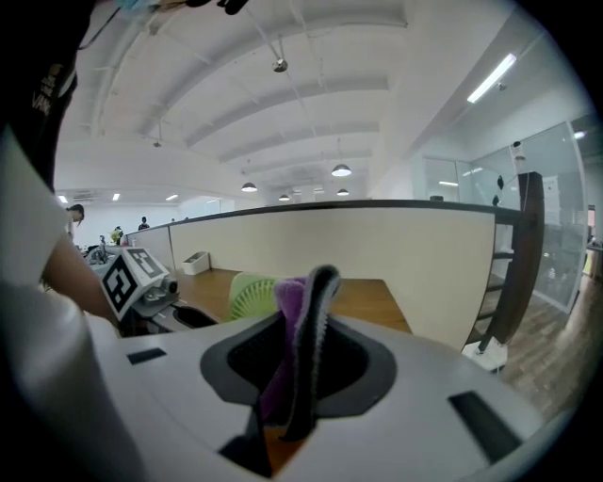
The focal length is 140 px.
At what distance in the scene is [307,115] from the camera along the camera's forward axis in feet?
9.592

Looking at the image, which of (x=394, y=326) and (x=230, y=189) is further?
(x=230, y=189)

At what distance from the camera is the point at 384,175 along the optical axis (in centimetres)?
361.9

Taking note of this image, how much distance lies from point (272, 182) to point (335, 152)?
3086mm

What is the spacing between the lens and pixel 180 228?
737 millimetres

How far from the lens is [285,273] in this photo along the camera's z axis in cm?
56.5

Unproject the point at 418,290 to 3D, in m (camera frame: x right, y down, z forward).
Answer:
(0.431, 0.184, 0.429)

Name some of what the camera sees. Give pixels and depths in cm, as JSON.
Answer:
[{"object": "cloth", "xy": [288, 321], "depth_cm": 9.2}, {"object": "fan", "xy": [250, 294], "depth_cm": 17.1}]

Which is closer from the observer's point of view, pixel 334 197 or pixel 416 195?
pixel 416 195

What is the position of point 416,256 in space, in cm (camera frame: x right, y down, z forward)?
(40.0, 5.4, 42.1)

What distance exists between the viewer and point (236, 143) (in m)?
3.724

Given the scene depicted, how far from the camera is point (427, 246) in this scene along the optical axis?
40.6 centimetres

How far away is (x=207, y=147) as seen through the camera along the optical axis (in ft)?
11.806

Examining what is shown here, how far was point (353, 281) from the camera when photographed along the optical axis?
467 mm

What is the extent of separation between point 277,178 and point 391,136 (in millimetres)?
4739

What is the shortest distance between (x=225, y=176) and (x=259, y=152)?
5.827 feet

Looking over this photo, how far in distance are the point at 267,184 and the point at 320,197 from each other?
2.586m

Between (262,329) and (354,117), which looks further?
(354,117)
